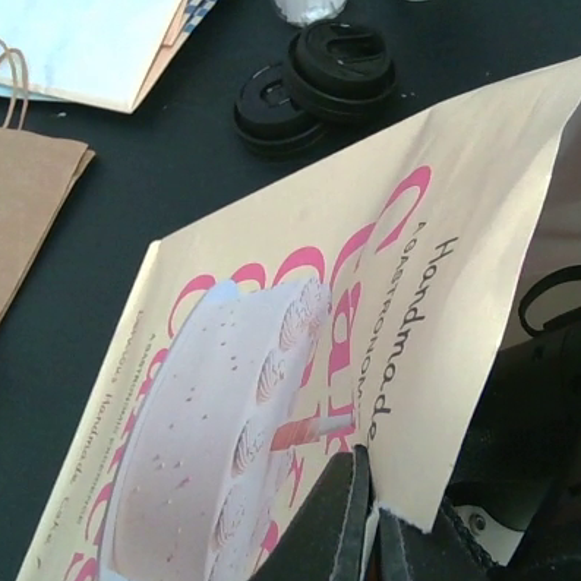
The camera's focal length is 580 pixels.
- width of the black lid near (274, 126)?
- 1.9 inches
- Where along the depth axis is the black lid near (274, 126), counting from the camera?
- 17.0 inches
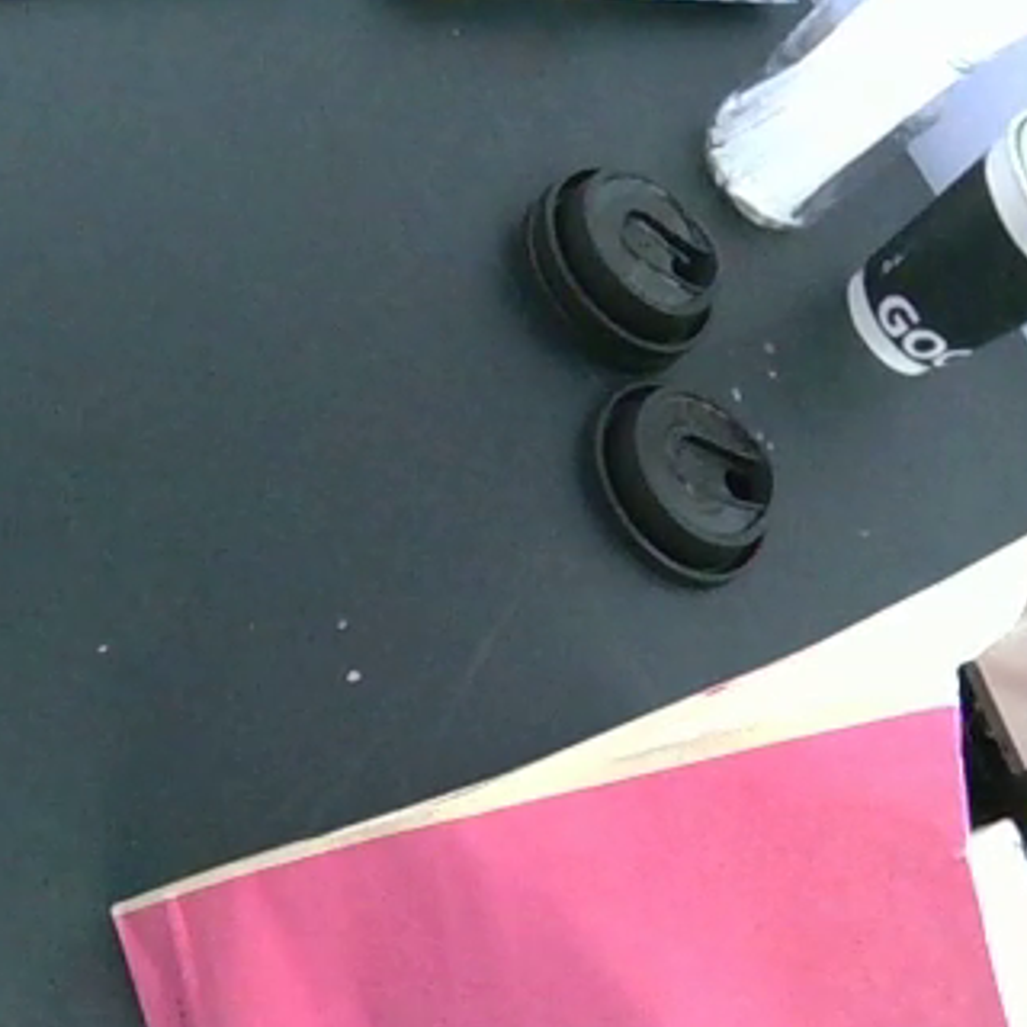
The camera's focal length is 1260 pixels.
- Where along the depth axis is the black lid near (685, 466), counting from the camera?
- 19.4 inches
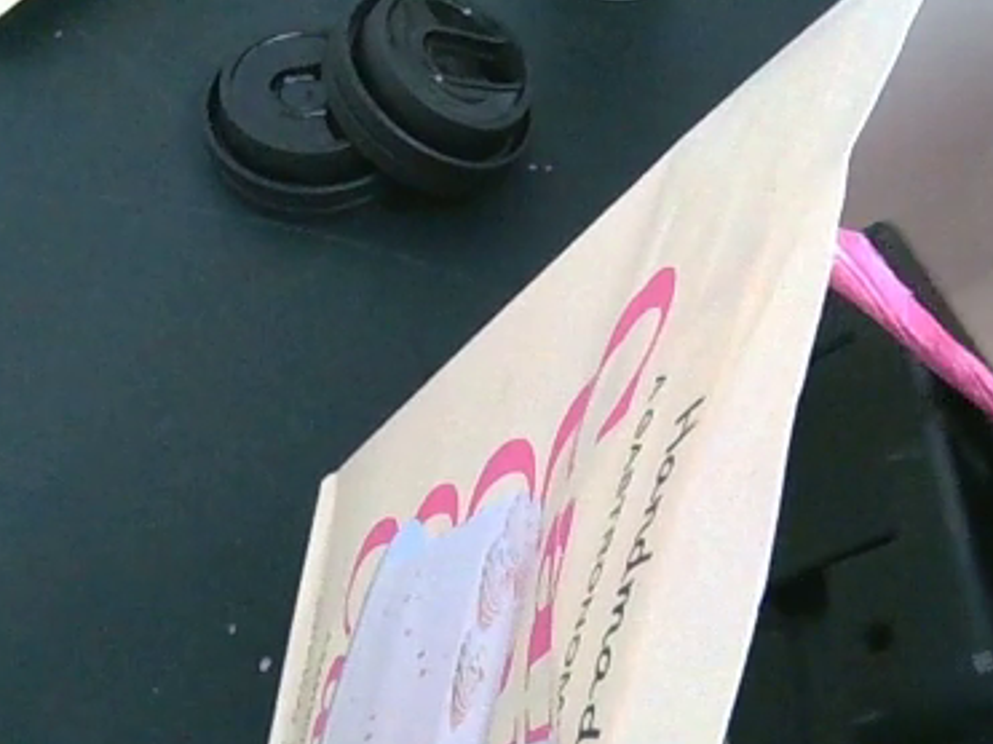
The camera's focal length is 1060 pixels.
- Where along the depth axis is the black lid near (285, 159), counting from the camera?
- 16.2 inches
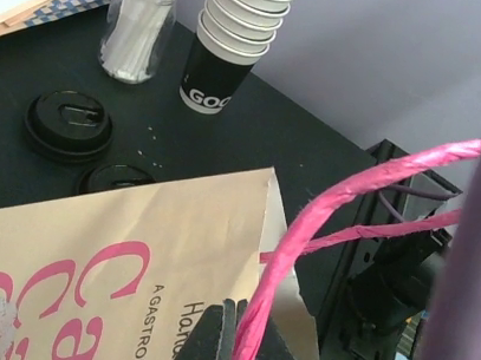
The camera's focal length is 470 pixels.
- Where along the depth axis is the cup near (216, 69), counting from the camera?
- 20.9 inches
